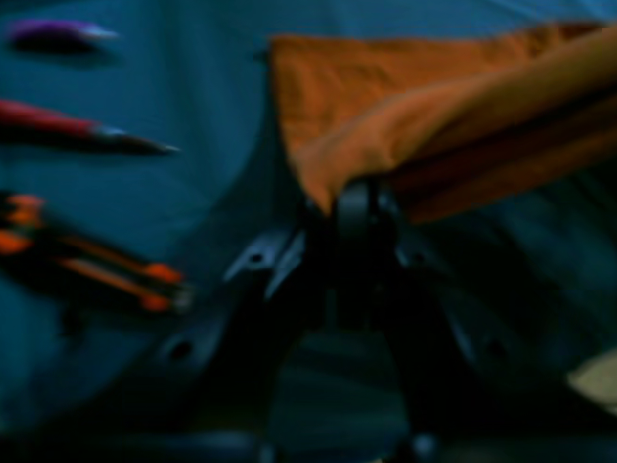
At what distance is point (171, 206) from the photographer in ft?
0.970

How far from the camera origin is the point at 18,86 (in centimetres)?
31.9

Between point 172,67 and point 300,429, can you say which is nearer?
point 300,429

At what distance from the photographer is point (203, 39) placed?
32.9 centimetres

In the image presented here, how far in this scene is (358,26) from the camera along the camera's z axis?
1.084 ft

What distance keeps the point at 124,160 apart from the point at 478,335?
30.6cm

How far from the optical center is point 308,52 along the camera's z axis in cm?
30.3

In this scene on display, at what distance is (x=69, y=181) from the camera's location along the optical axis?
0.987 feet

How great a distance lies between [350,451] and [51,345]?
0.699ft

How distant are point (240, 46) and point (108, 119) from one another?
4.85 inches

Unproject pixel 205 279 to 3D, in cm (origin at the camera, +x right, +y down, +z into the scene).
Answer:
(-7.4, 3.6, 28.1)

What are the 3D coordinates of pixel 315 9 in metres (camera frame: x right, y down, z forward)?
(0.008, -0.201, 0.335)

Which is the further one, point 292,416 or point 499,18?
point 499,18

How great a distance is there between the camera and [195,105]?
1.034 ft

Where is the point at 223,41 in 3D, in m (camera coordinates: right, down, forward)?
(-0.071, -0.163, 0.328)

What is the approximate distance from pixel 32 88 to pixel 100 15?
3.29 inches

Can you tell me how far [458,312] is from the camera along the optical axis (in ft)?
0.216

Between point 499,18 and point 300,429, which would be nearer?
point 300,429

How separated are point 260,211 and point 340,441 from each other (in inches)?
6.88

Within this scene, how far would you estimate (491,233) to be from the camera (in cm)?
28.7

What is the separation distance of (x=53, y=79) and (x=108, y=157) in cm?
8.4
